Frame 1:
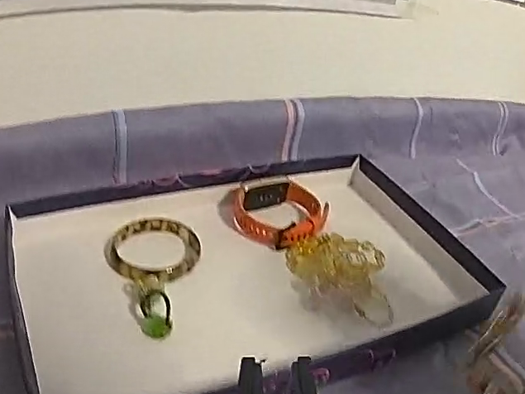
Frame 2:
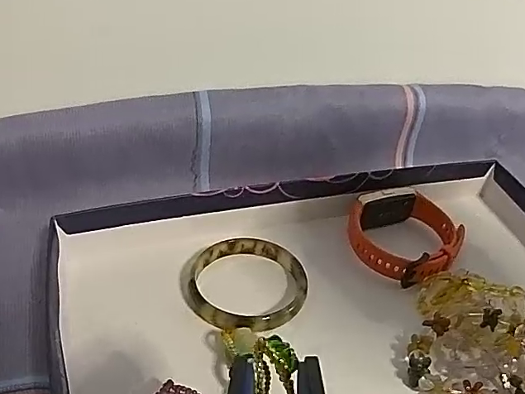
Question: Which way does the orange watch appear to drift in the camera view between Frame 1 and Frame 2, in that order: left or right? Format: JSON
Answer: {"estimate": "right"}

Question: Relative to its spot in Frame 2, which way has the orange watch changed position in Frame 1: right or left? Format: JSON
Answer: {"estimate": "left"}

